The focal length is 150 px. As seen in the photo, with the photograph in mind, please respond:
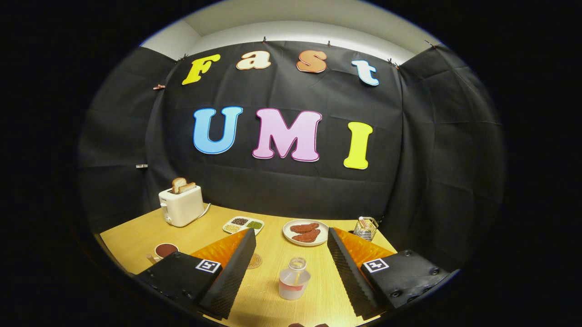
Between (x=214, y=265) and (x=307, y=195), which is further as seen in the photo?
(x=307, y=195)

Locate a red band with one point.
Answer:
[293,284]

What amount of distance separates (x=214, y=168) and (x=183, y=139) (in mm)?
329

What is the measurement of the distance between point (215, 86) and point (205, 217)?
856mm

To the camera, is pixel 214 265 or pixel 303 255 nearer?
pixel 214 265

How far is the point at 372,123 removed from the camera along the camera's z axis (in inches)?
27.90

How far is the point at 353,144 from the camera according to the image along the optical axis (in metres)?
0.721

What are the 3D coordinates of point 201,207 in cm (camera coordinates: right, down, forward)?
(-45.4, 21.3, 60.2)

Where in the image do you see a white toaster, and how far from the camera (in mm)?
(181, 205), 465 mm

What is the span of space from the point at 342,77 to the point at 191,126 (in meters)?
0.963

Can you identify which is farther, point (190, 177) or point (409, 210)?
point (190, 177)

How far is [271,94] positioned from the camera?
69.1 cm

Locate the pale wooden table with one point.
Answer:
(136, 236)

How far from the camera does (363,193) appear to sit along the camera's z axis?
74.7cm

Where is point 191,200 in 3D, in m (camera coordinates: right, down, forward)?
(-0.454, 0.156, 0.532)

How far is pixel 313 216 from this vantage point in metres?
0.761

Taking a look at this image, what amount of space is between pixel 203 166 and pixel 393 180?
1110 millimetres

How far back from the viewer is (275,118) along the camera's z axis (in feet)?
2.307

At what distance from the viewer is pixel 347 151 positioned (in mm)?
724

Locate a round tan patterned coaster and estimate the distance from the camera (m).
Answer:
(254, 260), 0.350 m

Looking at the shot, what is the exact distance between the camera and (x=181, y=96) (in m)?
0.689
